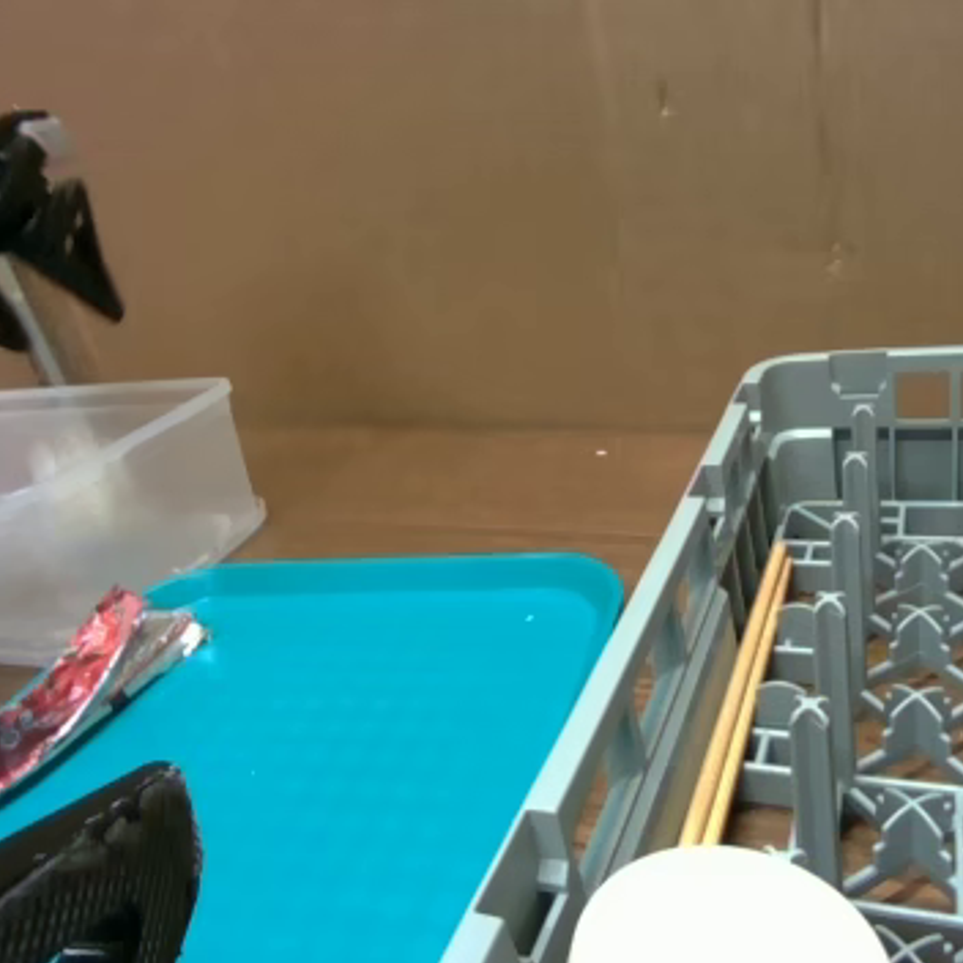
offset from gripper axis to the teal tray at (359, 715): Left by 4.8 inches and down by 7.8 inches.
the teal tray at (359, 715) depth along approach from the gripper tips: 10.3 inches.
